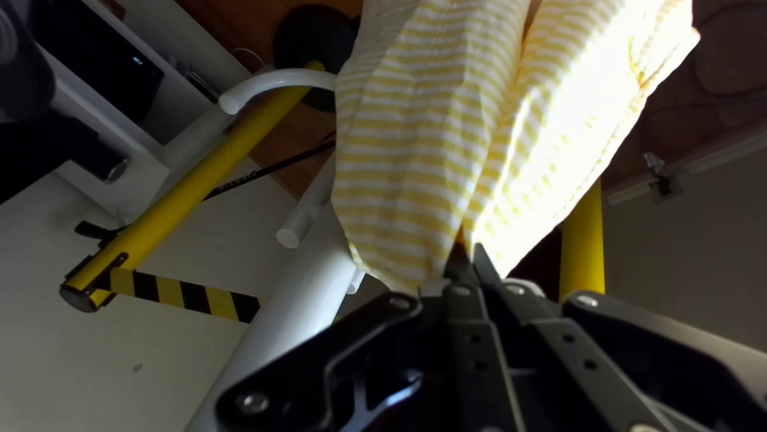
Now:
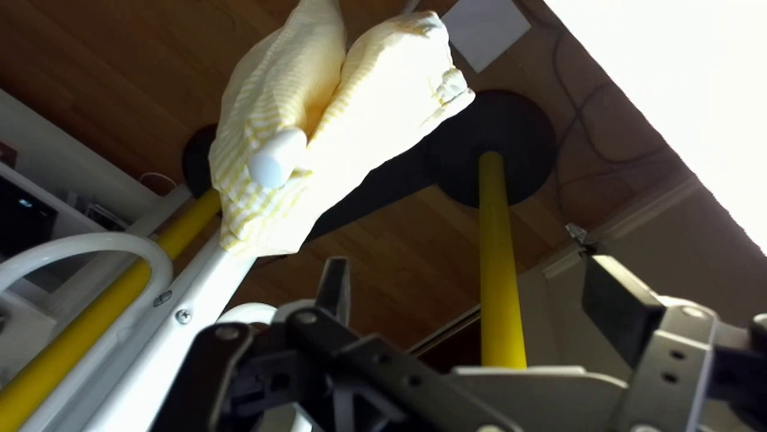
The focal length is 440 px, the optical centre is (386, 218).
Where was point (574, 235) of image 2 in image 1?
[651, 164]
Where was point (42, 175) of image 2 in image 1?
[147, 36]
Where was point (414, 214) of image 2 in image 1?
hidden
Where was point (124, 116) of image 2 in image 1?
out of view
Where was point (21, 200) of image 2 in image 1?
[134, 57]
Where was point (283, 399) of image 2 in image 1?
on the gripper
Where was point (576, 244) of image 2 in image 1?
[650, 174]
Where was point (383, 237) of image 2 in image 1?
hidden
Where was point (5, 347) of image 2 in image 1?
[122, 188]
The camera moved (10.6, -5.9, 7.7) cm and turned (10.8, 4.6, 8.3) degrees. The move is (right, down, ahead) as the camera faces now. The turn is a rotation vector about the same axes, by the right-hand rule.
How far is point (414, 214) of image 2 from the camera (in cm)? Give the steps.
In image 1: hidden, so can't triangulate
Depth by eye: about 137.1 cm
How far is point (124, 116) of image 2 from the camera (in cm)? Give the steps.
In image 1: out of view, so can't triangulate
Depth by eye: about 138.0 cm
